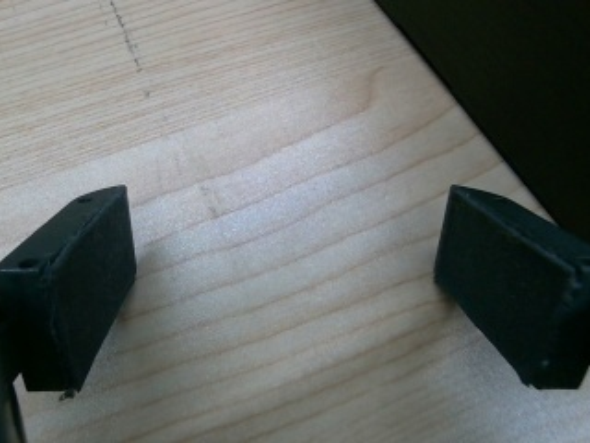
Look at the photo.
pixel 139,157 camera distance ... 4.4 in
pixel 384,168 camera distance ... 4.6 in
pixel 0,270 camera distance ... 2.2 in
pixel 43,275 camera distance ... 2.3 in
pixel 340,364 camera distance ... 3.7 in
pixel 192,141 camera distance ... 4.5 in
